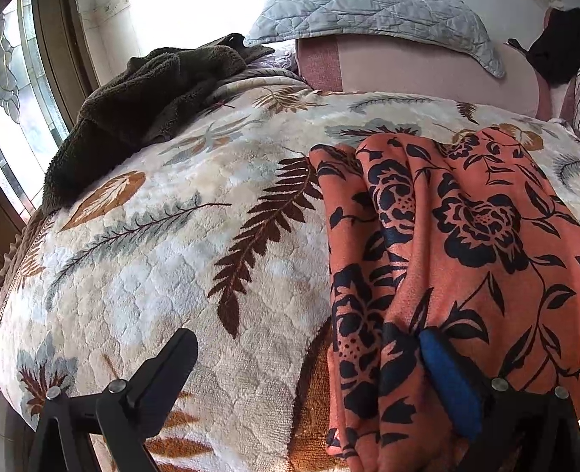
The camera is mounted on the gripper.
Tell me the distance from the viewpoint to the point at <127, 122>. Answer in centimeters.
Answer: 38.6
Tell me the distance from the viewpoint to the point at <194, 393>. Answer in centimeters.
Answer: 12.7
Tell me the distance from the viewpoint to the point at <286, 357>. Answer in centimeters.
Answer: 13.9
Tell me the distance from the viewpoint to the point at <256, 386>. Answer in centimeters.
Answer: 12.9
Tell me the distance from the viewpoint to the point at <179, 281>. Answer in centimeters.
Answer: 18.4
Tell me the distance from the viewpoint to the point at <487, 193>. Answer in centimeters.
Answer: 15.0
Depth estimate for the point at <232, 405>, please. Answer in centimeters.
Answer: 12.2
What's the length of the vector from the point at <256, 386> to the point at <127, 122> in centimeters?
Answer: 48.7
